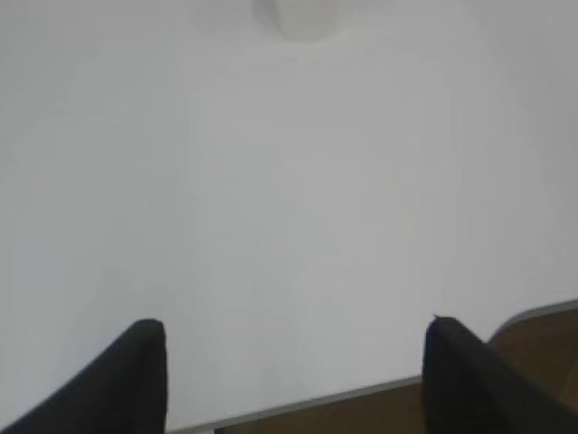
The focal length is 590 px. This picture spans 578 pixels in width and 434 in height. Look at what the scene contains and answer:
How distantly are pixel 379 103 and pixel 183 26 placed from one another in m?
0.204

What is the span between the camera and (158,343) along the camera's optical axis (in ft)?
0.367

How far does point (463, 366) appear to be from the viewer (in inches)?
3.82

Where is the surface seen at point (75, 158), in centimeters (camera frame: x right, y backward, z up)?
(-17.0, -47.0, 4.7)

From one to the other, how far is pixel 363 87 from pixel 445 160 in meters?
0.097

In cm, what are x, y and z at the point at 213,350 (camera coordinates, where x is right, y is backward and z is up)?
(-4.8, -37.6, -8.5)

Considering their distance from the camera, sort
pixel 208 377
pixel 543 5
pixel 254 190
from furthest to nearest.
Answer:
pixel 543 5
pixel 254 190
pixel 208 377

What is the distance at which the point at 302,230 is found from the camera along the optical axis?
0.417m

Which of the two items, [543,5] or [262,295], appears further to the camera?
[543,5]

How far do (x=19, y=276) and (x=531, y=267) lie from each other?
34.9 centimetres

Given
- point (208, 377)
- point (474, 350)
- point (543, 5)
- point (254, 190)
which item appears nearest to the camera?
point (474, 350)

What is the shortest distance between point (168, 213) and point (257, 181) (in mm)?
71

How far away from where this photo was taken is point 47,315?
1.307 feet

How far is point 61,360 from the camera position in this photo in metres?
0.381

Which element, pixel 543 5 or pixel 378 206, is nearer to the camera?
pixel 378 206

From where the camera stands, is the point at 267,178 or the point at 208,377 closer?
the point at 208,377

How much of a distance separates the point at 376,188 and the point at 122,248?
189 mm

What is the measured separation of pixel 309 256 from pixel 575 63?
0.903ft

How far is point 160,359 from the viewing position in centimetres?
11.5

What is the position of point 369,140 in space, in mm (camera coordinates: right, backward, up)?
(62, -456, 59)

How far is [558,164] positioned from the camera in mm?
430

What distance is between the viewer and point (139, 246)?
421 millimetres

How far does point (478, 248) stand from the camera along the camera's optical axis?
15.72 inches
